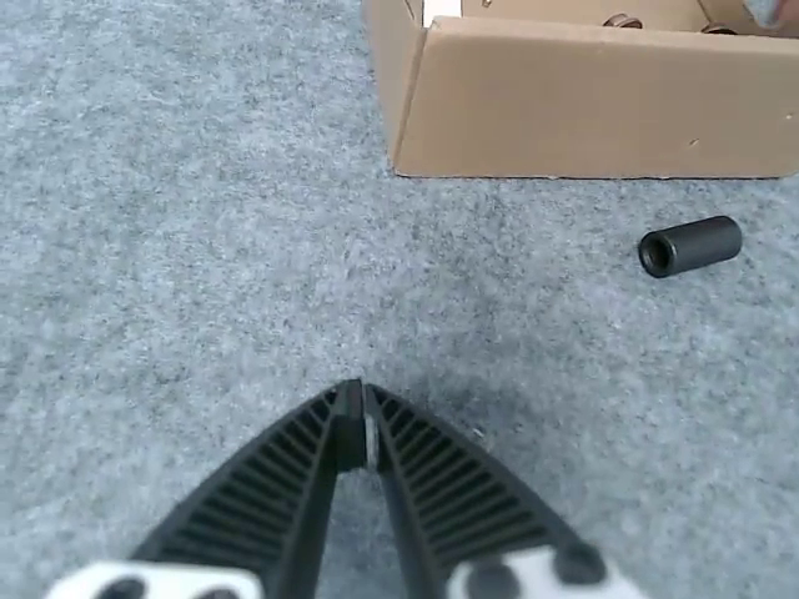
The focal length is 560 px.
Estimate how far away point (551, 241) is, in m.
0.218
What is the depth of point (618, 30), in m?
0.180
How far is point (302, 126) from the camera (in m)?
0.223
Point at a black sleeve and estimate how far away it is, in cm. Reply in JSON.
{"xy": [688, 245], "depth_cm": 21.1}
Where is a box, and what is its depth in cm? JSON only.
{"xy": [598, 94], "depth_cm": 19.6}
